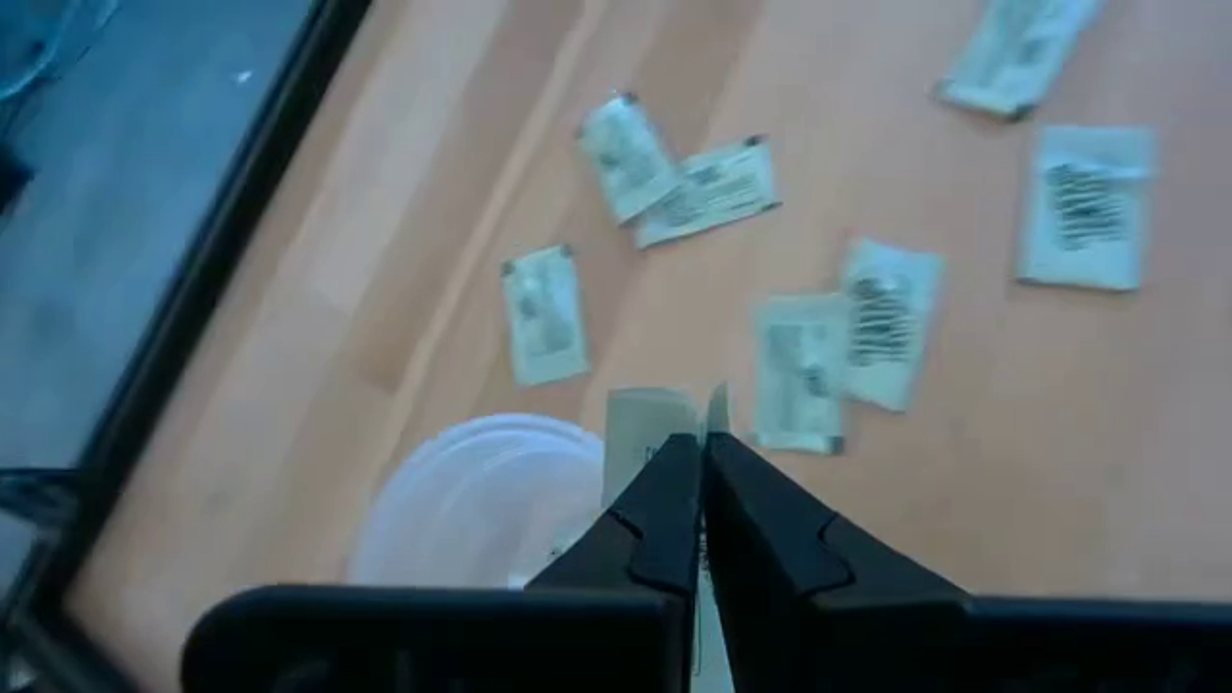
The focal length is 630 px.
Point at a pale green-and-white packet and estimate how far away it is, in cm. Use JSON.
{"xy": [536, 276], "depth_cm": 29.1}
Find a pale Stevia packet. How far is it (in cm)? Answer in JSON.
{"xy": [1092, 166], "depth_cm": 22.4}
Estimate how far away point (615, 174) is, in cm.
28.8
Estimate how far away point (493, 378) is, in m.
0.287
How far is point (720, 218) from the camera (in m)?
0.267
